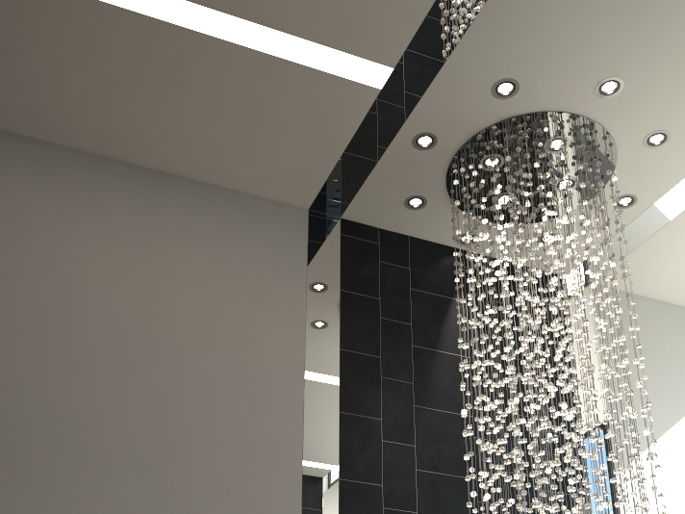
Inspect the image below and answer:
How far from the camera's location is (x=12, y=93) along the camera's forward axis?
6278mm

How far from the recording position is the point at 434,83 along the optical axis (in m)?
6.27

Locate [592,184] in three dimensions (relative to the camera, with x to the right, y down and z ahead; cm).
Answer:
(181, -49, 646)

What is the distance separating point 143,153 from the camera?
6793 mm

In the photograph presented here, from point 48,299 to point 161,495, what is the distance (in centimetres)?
164

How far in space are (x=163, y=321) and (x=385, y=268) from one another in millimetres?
2097

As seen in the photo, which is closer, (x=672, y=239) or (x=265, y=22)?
(x=265, y=22)

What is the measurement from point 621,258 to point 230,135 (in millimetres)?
3085

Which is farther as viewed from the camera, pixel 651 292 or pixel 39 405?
pixel 651 292

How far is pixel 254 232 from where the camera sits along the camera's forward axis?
7011mm

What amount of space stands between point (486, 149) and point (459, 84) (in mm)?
703

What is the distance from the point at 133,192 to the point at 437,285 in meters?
2.70

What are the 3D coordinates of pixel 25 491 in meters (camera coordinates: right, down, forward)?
(-2.07, 1.49, 5.12)

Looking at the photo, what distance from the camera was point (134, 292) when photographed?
6.26 meters

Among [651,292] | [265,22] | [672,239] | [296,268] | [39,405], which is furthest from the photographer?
[651,292]

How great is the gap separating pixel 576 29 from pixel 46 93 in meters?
3.65

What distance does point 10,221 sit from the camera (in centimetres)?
616

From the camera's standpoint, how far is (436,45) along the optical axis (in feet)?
19.7

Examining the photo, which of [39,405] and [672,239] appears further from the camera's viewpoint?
[672,239]

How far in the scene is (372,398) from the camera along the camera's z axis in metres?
6.60

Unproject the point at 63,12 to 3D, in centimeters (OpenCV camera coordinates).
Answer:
(-180, -153, 573)

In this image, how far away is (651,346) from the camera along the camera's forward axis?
8.21 meters

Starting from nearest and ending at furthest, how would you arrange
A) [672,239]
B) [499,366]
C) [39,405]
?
1. [39,405]
2. [499,366]
3. [672,239]
